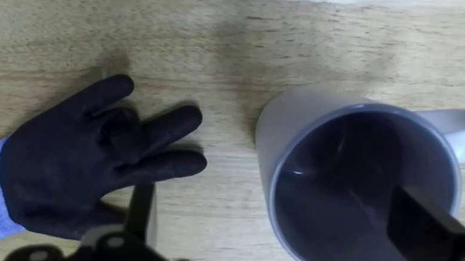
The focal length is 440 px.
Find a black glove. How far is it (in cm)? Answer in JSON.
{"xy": [56, 175], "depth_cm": 31.4}
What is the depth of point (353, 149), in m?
0.295
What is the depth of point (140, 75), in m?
0.310
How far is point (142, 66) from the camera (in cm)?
30.8
